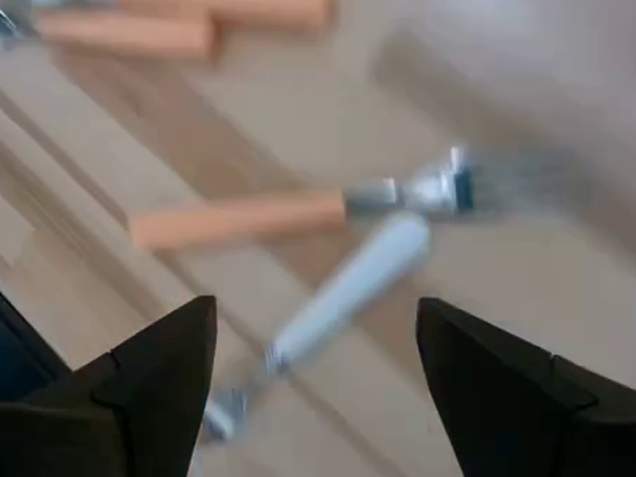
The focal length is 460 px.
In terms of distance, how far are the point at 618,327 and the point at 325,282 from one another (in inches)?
4.41

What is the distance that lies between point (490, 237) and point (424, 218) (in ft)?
0.085

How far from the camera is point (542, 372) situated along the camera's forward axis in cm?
7.2

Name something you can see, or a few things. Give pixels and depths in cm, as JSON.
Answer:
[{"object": "silver fork", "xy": [341, 300], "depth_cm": 20.3}, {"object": "orange-handled fork", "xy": [241, 218], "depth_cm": 21.4}]

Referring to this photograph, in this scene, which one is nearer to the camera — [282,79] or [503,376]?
[503,376]

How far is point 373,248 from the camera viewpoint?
19.5 centimetres

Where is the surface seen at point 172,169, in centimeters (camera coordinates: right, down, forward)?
(-7.4, -3.5, 22.5)

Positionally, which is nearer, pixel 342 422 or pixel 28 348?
pixel 342 422

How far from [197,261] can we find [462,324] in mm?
164

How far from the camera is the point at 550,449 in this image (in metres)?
0.065

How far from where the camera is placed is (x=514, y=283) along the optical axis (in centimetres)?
18.5

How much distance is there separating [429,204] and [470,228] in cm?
1.8

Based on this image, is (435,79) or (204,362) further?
(435,79)

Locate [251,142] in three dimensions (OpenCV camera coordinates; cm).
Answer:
(-3.2, -4.5, 21.1)

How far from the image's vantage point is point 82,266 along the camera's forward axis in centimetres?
25.3

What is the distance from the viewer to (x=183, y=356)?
0.254 feet

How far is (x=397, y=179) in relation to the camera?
193mm

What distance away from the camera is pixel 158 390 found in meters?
0.066
